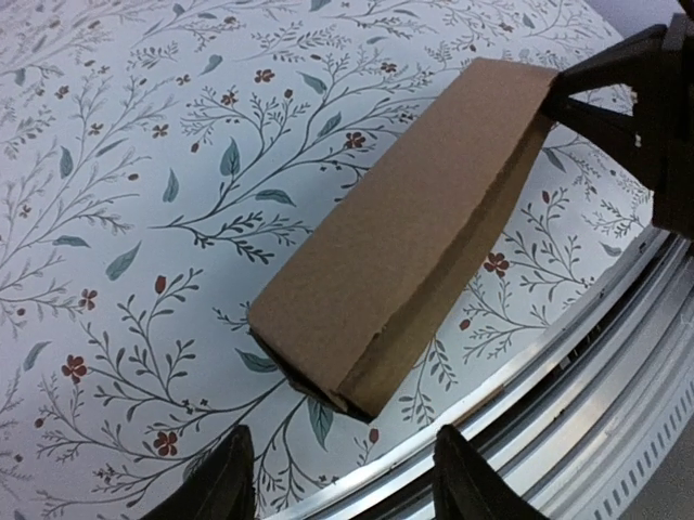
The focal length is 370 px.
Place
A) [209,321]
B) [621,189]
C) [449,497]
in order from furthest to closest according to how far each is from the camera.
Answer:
[621,189] > [209,321] > [449,497]

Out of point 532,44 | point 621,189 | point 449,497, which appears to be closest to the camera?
point 449,497

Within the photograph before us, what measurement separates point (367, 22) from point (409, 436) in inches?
13.64

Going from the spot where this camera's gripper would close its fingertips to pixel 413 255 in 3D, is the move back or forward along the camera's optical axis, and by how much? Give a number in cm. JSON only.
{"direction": "forward", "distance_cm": 2.1}

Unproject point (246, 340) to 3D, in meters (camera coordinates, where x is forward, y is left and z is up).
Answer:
(0.204, 0.055, -0.050)

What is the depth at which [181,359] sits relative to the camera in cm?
19.6

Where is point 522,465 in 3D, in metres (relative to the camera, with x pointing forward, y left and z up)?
(0.192, -0.115, -0.135)

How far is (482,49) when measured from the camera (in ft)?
1.024

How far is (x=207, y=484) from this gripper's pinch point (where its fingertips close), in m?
0.041

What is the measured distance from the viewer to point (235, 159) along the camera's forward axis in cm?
24.2

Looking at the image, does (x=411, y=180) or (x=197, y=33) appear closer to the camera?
(x=411, y=180)

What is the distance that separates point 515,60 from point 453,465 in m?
0.377

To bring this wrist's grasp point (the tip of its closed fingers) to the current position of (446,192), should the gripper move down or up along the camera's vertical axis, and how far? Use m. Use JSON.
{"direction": "up", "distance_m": 0.074}

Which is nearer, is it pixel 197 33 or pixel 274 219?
pixel 274 219

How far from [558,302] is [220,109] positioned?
28.6 cm

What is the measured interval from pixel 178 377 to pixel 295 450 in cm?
7.9

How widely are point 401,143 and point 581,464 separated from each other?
24.3 cm

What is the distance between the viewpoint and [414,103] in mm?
275

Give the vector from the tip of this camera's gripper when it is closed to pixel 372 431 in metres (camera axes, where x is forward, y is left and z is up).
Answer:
(0.101, -0.016, -0.048)

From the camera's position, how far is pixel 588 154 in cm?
28.3

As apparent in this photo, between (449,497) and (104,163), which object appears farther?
(104,163)

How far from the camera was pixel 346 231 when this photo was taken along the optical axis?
0.127 meters

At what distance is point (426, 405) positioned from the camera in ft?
0.661

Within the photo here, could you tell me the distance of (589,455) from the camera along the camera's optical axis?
0.195 metres

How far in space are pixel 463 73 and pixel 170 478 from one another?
0.275 meters

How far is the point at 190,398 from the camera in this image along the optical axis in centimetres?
18.9

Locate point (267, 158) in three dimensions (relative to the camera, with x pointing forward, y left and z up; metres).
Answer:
(0.244, 0.052, 0.066)
